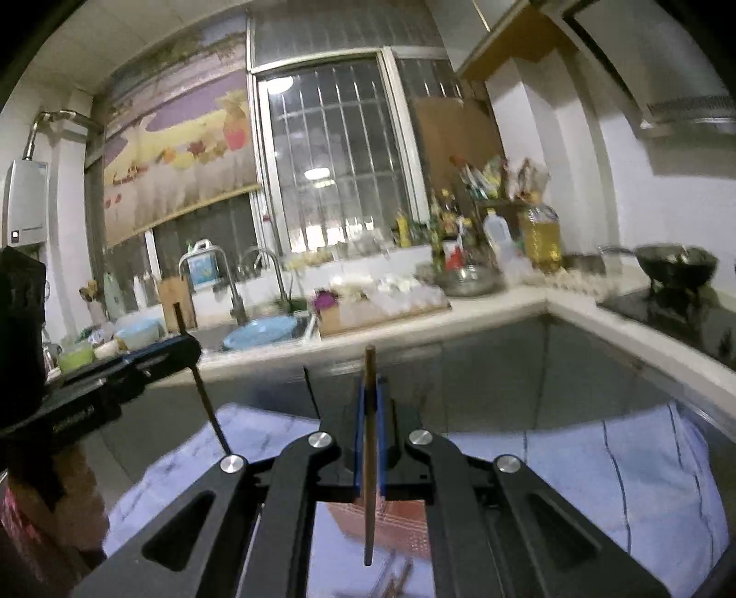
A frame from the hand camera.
**Question:** Give me the range from the camera to the surface at (399,78).
**Answer:** It's roughly 1.044m from the lens.

**Question:** Any idea how far the surface at (193,284) is from the surface at (195,178)?
**Answer:** Around 0.535m.

**Question:** Compare the depth of the surface at (193,284) and the surface at (469,332); which is closer to the camera?
**Answer:** Looks like the surface at (469,332).

**Question:** The surface at (195,178) — depth?
**Answer:** The surface at (195,178) sits about 1.080m away.

**Question:** If you stretched a string from the surface at (215,443) straight to the surface at (399,78), how long would it be?
**Answer:** Just about 1.633m.

